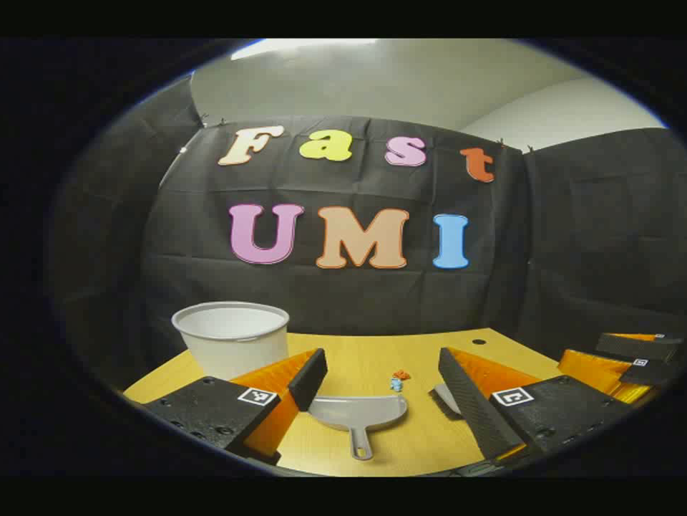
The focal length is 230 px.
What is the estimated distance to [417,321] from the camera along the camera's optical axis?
733 millimetres

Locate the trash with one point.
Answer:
[396, 382]

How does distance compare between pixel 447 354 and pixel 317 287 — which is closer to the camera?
pixel 447 354

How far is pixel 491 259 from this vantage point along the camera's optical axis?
690 mm

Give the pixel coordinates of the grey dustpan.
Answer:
(359,414)

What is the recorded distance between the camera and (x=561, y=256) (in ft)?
1.72

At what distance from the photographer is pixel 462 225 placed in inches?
28.18

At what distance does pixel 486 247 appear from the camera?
696 millimetres

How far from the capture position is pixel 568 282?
48.9cm

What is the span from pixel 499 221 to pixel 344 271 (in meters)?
0.62

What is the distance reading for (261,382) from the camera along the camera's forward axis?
0.09 m

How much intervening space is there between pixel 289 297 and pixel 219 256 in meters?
0.35

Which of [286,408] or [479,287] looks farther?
[479,287]

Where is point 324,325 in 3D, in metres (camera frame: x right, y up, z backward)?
(-0.074, -0.268, -0.774)

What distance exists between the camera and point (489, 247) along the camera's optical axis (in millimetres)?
694

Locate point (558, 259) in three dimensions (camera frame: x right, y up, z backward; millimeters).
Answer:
(761, -5, -539)

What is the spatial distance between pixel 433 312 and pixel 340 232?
45.4 centimetres

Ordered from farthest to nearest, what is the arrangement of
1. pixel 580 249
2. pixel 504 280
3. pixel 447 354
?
pixel 504 280
pixel 580 249
pixel 447 354

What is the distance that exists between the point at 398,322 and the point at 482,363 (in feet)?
2.28

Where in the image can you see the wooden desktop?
(422,444)

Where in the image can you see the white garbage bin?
[232, 336]
